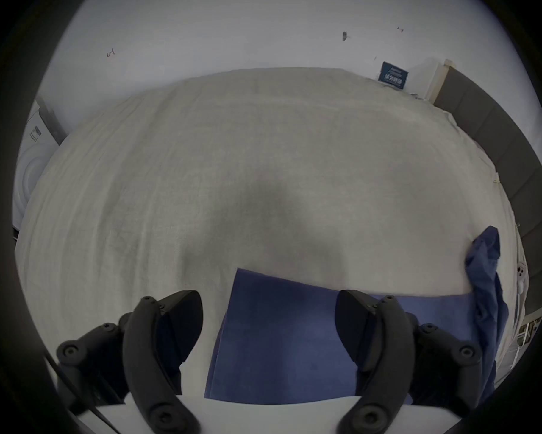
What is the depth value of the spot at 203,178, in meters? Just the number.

0.175

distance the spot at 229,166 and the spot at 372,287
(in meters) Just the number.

0.193

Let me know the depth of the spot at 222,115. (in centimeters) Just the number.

24.4

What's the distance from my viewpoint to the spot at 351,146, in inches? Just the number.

8.3

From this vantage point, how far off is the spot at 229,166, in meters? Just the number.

0.184

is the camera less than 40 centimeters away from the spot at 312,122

Yes.

